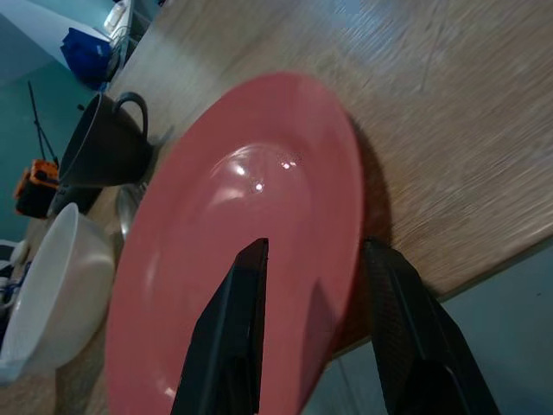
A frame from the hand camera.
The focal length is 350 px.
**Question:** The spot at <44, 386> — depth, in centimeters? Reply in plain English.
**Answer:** From the lens, the spot at <44, 386> is about 31.9 cm away.

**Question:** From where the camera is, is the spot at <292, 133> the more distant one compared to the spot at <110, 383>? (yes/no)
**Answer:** No

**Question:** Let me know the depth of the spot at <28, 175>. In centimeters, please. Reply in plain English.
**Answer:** The estimated depth of the spot at <28, 175> from the camera is 64.5 cm.

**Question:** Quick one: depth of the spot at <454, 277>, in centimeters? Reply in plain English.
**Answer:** The spot at <454, 277> is at a depth of 10.1 cm.

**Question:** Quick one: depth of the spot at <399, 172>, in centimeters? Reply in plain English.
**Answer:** The distance from the camera to the spot at <399, 172> is 12.9 cm.

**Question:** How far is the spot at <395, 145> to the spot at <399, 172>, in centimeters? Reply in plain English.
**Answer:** The distance separating the spot at <395, 145> and the spot at <399, 172> is roughly 1.2 cm.

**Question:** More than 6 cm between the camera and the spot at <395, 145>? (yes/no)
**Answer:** Yes

